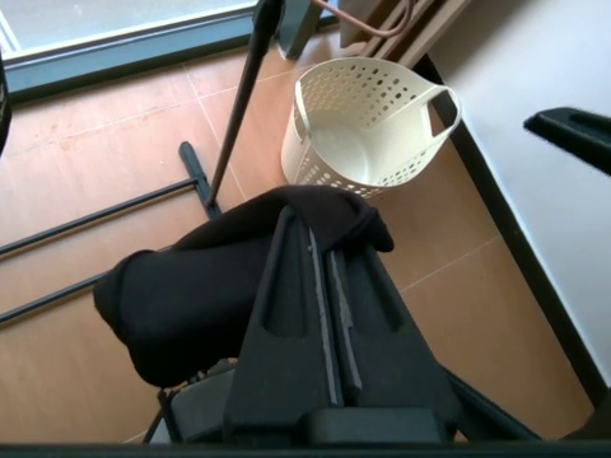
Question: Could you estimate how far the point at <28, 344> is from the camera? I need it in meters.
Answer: Approximately 0.968 meters

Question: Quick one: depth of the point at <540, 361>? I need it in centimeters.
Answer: Approximately 147.5 centimeters

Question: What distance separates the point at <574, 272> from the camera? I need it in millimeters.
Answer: Approximately 1432 millimeters

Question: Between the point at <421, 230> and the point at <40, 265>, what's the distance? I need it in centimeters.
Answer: Approximately 117.7 centimeters

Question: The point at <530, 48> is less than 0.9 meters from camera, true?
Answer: No

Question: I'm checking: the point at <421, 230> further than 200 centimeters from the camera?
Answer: No

